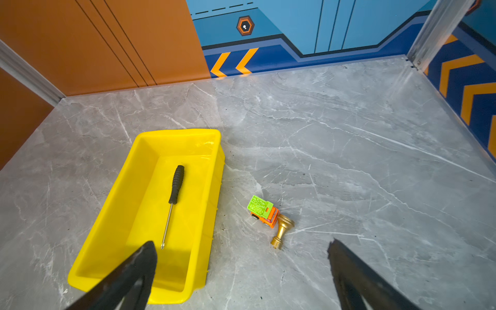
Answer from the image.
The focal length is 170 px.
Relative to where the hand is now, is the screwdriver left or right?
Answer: Left
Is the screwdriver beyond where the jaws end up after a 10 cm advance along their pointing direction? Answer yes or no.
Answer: Yes
